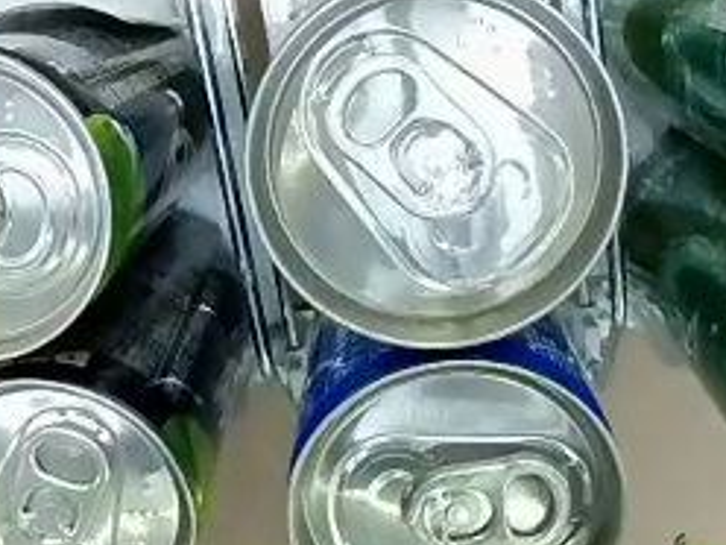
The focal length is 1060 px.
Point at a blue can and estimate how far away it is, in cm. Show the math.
Pixel: (458, 484)
Endpoints: (290, 489), (621, 484)
Span in pixels = √((621 - 290)² + (489 - 484)²) = 331 px
Physical span ≈ 5.0 cm
Distance from the camera = focal length · physical span / span in pixels = 1060 · 5.0 / 331 = 16.0 cm
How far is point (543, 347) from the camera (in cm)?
15.9
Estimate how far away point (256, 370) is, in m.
0.301
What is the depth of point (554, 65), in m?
0.134
